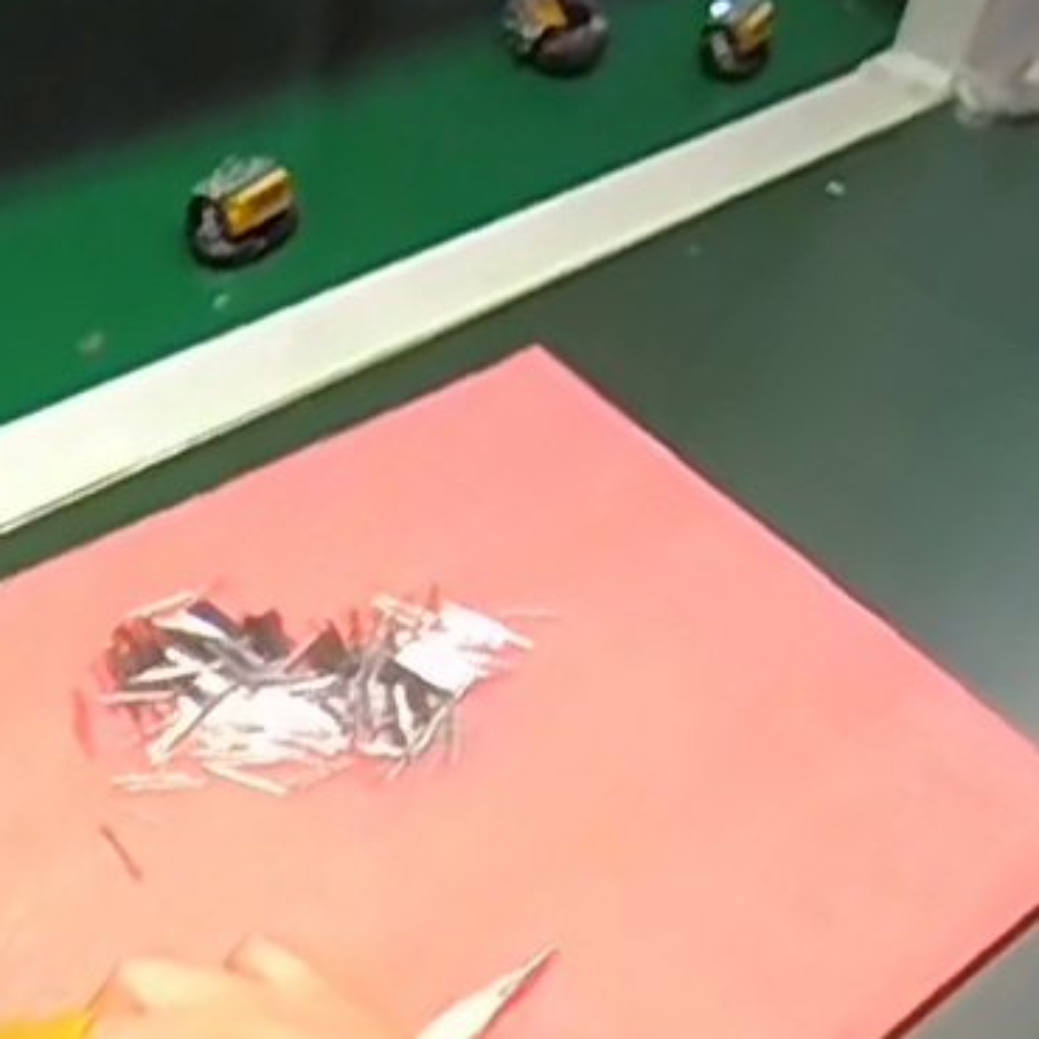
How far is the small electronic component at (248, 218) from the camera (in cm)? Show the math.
Endpoints: (185, 211), (298, 211)
Real size: about 4.5 cm
Size in the image = 298 - 185 = 113 px
Focal length: about 1770 px
Depth = focal length * real size / size in the image = 1770 * 4.5 / 113 = 70.5 cm
